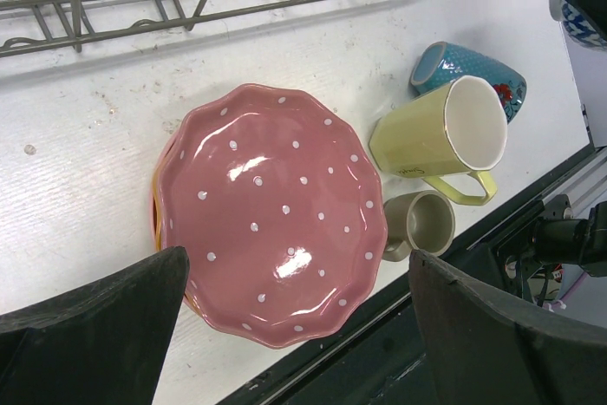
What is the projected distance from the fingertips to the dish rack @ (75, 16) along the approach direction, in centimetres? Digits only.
19.7
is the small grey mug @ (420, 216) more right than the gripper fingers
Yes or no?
yes
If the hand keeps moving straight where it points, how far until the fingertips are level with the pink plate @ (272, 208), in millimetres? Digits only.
105
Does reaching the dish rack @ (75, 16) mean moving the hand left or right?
left
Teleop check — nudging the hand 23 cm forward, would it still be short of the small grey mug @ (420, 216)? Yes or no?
no
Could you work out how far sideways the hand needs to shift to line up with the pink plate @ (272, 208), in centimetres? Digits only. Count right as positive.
-2.5
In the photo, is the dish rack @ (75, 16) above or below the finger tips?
above
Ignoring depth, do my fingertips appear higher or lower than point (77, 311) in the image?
higher
